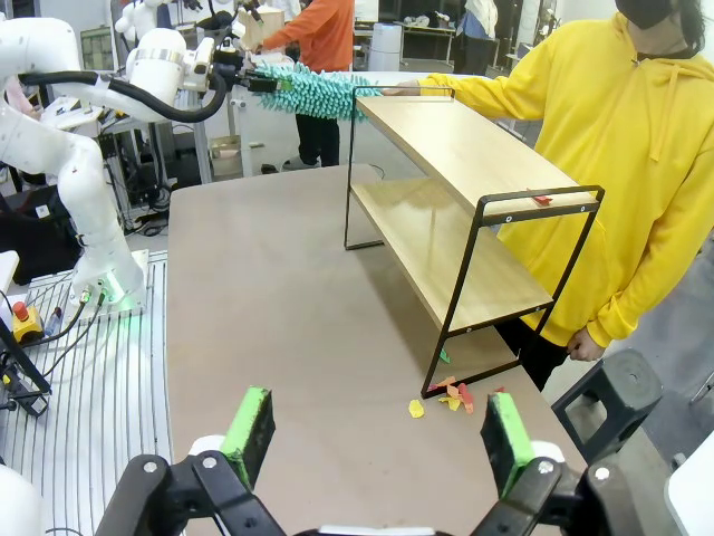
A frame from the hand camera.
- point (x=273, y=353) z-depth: 68.2 cm
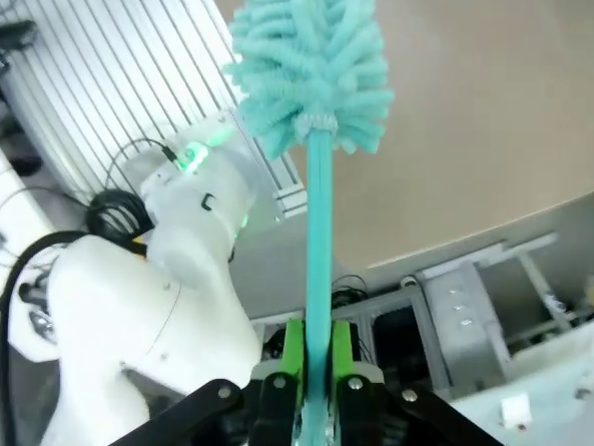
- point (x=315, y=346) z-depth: 13.1 cm
